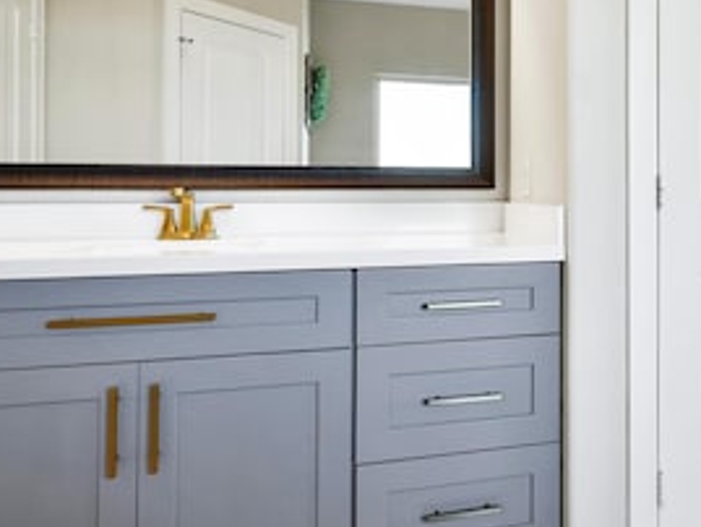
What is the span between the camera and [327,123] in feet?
7.36

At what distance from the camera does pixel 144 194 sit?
2.21 meters

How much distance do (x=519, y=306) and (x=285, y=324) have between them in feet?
1.86

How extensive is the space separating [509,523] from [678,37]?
1.31 m

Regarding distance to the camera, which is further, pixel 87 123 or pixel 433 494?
pixel 87 123

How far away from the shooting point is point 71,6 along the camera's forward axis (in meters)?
2.15

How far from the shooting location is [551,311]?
1784 mm

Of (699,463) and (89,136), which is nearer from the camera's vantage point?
(699,463)

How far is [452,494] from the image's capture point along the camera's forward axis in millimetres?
1829

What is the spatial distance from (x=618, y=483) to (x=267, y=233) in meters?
1.23

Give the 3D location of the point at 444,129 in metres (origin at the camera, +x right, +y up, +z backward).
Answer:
(0.31, 0.43, -2.25)

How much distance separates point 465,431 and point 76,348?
89cm

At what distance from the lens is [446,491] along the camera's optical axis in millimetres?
1827

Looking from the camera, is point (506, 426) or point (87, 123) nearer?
point (506, 426)

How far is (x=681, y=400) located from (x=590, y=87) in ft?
2.79

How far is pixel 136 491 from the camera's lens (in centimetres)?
176

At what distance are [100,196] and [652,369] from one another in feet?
5.22

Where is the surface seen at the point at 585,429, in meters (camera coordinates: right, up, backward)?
(0.60, -0.42, -1.77)

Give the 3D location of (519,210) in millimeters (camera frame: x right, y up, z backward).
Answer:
(508, 157, -2044)

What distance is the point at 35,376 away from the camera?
1.70 m

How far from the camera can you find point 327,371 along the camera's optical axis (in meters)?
1.76
